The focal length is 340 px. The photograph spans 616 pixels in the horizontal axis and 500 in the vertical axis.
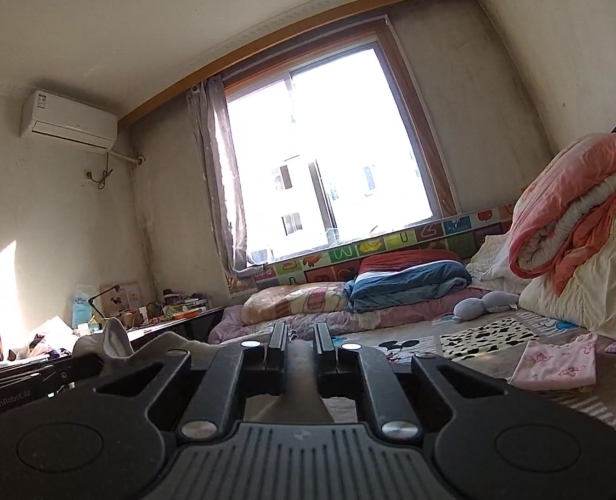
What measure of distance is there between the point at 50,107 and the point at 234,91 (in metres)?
1.387

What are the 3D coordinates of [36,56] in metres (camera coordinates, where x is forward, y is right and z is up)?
(1.418, -1.761, 1.268)

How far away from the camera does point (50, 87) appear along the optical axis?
1.748 m

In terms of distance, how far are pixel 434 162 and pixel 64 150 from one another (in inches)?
99.36

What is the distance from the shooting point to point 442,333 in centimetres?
107.8

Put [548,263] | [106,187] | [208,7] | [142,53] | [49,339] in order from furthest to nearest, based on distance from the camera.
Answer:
[106,187]
[142,53]
[208,7]
[49,339]
[548,263]

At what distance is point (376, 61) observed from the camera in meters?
2.049

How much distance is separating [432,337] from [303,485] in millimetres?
1134

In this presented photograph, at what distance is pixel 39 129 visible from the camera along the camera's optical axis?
65.57 inches

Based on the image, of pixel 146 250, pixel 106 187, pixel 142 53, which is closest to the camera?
pixel 142 53

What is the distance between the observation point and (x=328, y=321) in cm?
156.8

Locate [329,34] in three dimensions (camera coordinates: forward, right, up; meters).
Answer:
(2.061, 0.160, 1.511)

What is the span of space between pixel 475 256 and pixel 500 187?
18.61 inches

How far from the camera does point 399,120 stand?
2030 millimetres

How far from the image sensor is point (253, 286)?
2180 millimetres

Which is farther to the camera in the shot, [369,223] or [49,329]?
[369,223]

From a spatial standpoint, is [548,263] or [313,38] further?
[313,38]

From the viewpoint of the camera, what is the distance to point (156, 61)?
201.6 centimetres

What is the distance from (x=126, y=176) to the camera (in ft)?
8.376

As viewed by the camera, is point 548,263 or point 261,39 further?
point 261,39

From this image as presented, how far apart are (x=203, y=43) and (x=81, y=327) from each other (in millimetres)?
2020

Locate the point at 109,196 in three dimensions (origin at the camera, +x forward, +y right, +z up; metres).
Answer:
(2.332, -1.546, 0.418)

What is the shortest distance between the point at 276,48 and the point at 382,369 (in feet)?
8.424
